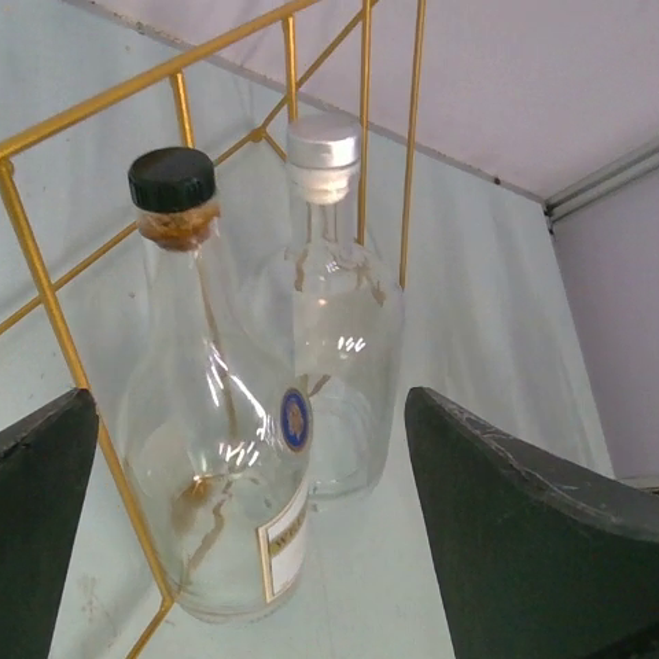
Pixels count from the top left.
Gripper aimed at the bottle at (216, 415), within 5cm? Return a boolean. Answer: False
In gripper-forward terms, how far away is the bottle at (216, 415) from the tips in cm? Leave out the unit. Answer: 4.3
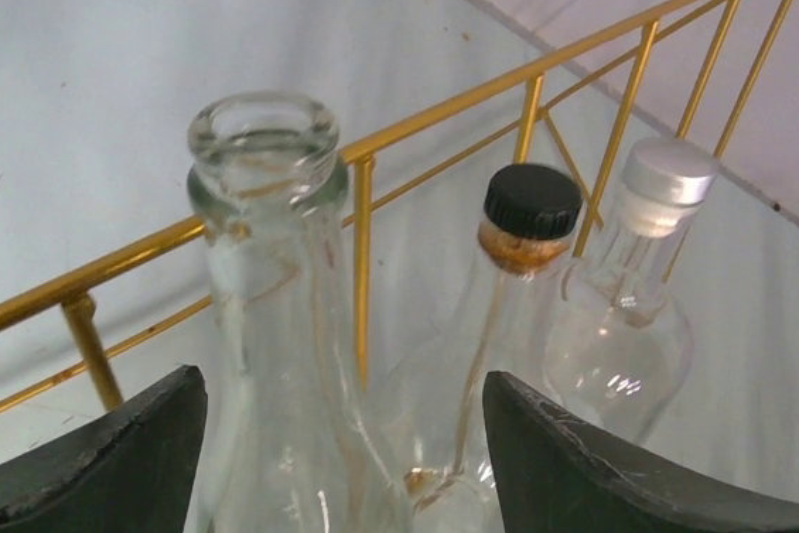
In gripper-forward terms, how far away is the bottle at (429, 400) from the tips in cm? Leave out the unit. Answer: 4.4
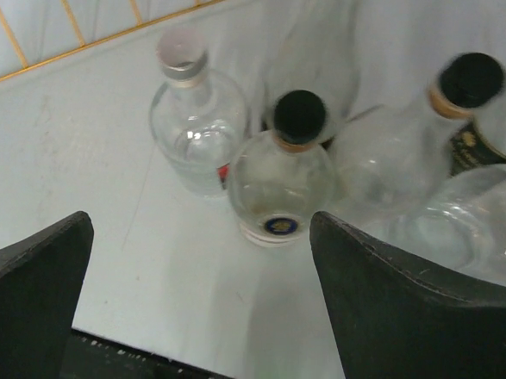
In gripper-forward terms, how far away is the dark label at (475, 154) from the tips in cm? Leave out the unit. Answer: 14.2
